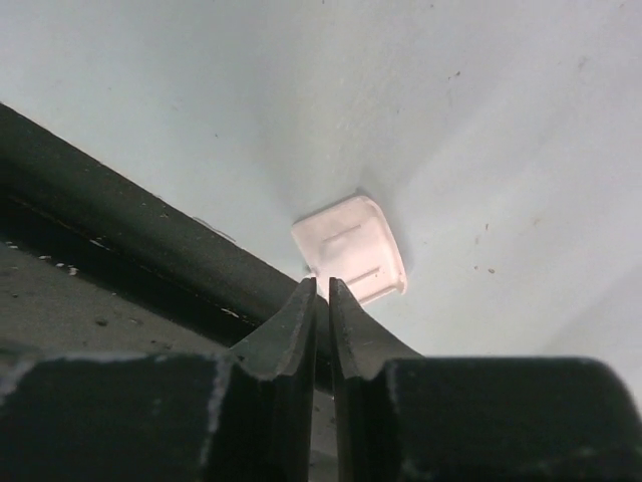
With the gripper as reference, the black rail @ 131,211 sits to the left.
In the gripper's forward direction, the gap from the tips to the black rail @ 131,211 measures 2.7 centimeters.
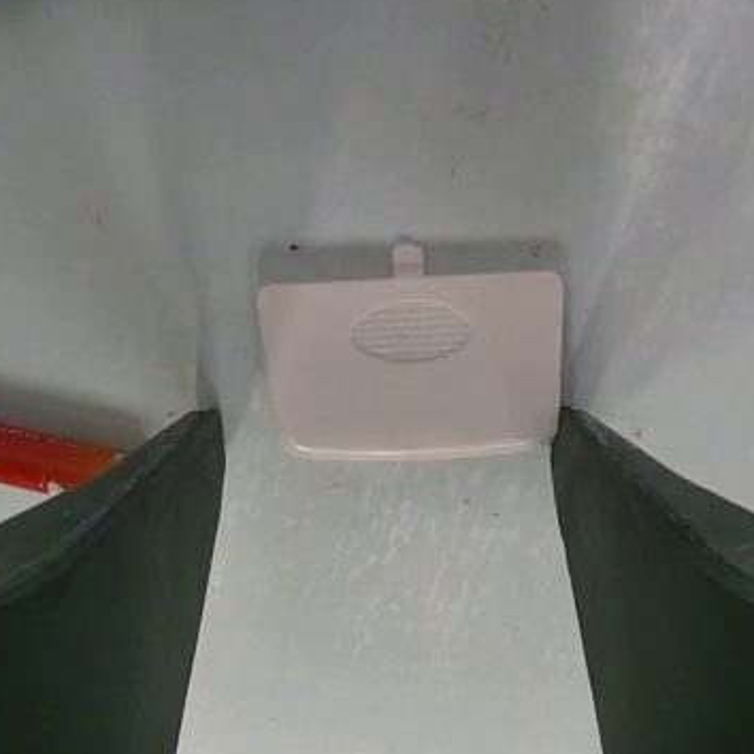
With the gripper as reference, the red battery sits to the left.
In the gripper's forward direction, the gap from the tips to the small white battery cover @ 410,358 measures 0.7 centimeters.
